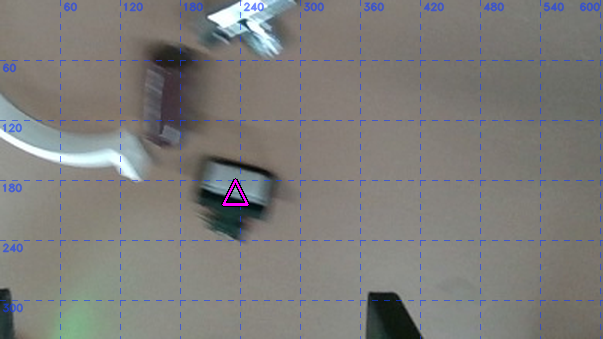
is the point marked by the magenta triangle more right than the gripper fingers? yes
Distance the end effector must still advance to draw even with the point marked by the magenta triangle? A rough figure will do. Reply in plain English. That'd be 23 cm.
